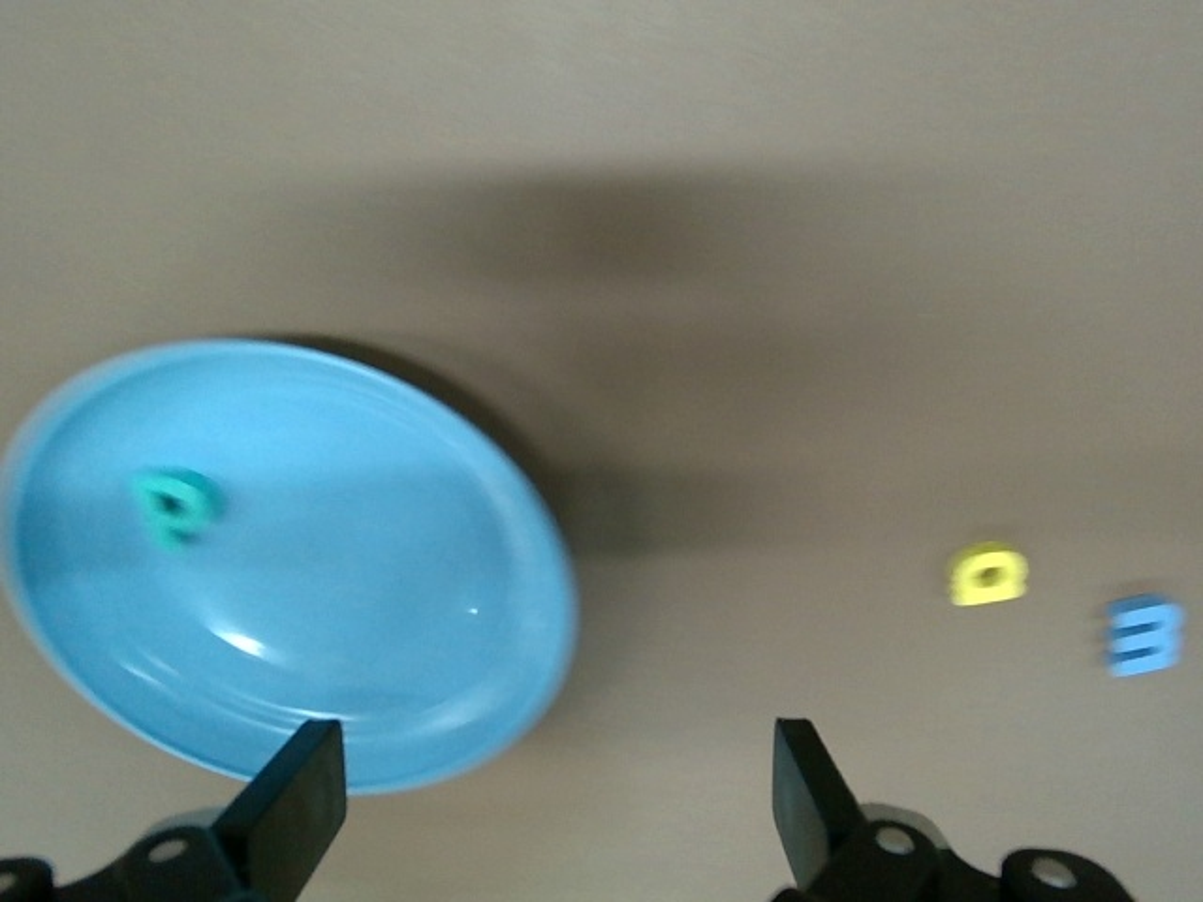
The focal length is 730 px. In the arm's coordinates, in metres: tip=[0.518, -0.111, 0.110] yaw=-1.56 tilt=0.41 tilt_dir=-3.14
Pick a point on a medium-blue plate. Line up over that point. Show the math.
Medium-blue plate: at (339, 622)
Where the gripper would land: (578, 477)
Error right in the picture ~ -0.098 m
Error up in the picture ~ -0.061 m
Picture right, in the arm's axes = (cos(yaw), sin(yaw)) = (cos(-1.56), sin(-1.56)) = (0.011, -1.000)
Picture up, in the arm's axes = (-sin(yaw), cos(yaw)) = (1.000, 0.011)
Move = error right * picture right + error up * picture up = -0.098 * (0.011, -1.000) + (-0.061) * (1.000, 0.011) = (-0.062, 0.097) m
Target = tip + move = (0.518, -0.111) + (-0.062, 0.097) = (0.456, -0.014) m
Distance to move = sqrt((-0.062)**2 + 0.097**2) = 0.115 m
Lined up to begin with (within 0.02 m)? 0.115 >= 0.02, so no
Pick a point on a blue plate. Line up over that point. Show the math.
Blue plate: at (282, 566)
Where the gripper would land: (578, 477)
Error right in the picture ~ -0.114 m
Error up in the picture ~ -0.034 m
Picture right, in the arm's axes = (cos(yaw), sin(yaw)) = (cos(-1.56), sin(-1.56)) = (0.011, -1.000)
Picture up, in the arm's axes = (-sin(yaw), cos(yaw)) = (1.000, 0.011)
Move = error right * picture right + error up * picture up = -0.114 * (0.011, -1.000) + (-0.034) * (1.000, 0.011) = (-0.035, 0.114) m
Target = tip + move = (0.518, -0.111) + (-0.035, 0.114) = (0.483, 0.003) m
Distance to move = sqrt((-0.035)**2 + 0.114**2) = 0.119 m
Lined up to begin with (within 0.02 m)? 0.119 >= 0.02, so no
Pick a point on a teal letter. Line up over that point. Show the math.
Teal letter: at (175, 504)
Where the gripper would land: (578, 477)
Error right in the picture ~ -0.145 m
Error up in the picture ~ -0.003 m
Picture right, in the arm's axes = (cos(yaw), sin(yaw)) = (cos(-1.56), sin(-1.56)) = (0.011, -1.000)
Picture up, in the arm's axes = (-sin(yaw), cos(yaw)) = (1.000, 0.011)
Move = error right * picture right + error up * picture up = -0.145 * (0.011, -1.000) + (-0.003) * (1.000, 0.011) = (-0.005, 0.145) m
Target = tip + move = (0.518, -0.111) + (-0.005, 0.145) = (0.513, 0.034) m
Distance to move = sqrt((-0.005)**2 + 0.145**2) = 0.145 m
Lined up to begin with (within 0.02 m)? 0.145 >= 0.02, so no
